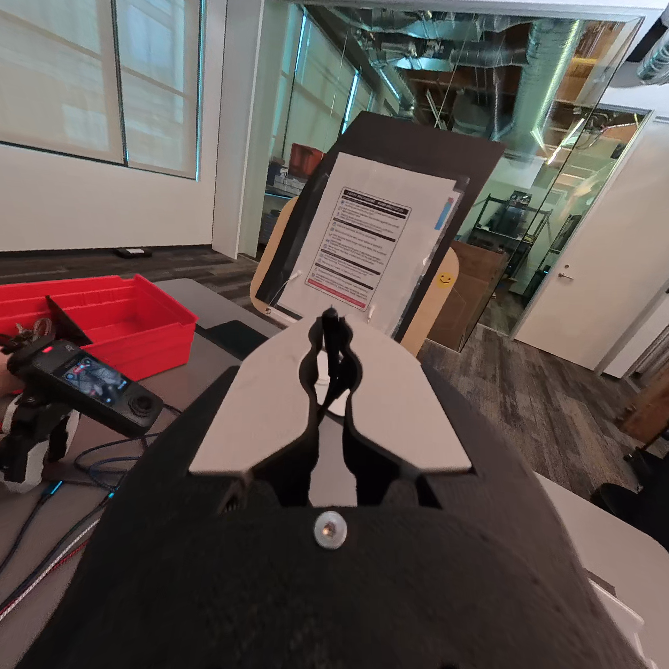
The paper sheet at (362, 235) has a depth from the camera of 47 cm.
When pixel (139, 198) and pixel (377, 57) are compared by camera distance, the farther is pixel (377, 57).
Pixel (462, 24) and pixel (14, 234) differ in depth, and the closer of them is pixel (14, 234).
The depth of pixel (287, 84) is 362 cm.
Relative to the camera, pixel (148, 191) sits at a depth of 271 cm.
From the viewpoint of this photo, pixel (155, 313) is 56 cm away.
